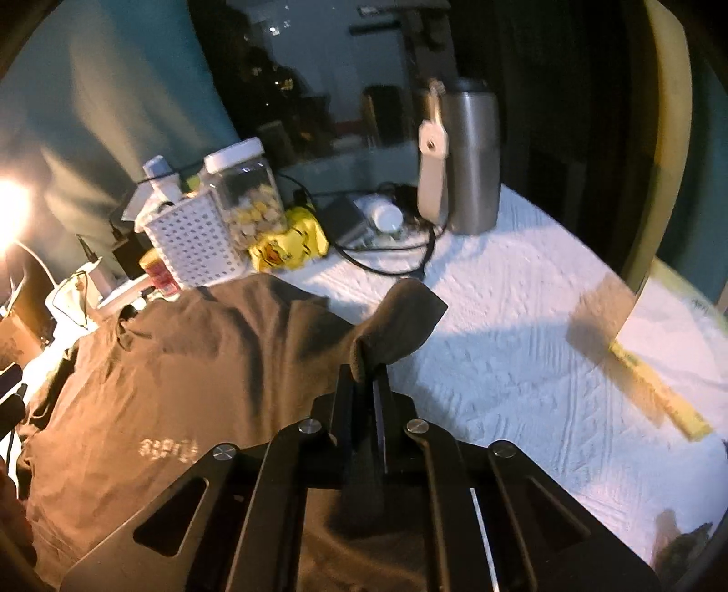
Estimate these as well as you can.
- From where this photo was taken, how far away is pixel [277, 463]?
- about 62 mm
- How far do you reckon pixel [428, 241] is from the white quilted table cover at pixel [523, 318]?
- about 125 mm
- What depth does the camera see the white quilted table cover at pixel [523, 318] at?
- about 191 mm
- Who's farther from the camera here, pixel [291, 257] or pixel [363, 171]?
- pixel [363, 171]
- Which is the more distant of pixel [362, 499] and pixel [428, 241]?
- pixel [428, 241]
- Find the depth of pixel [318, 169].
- about 425 mm
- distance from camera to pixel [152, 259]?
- about 298 mm
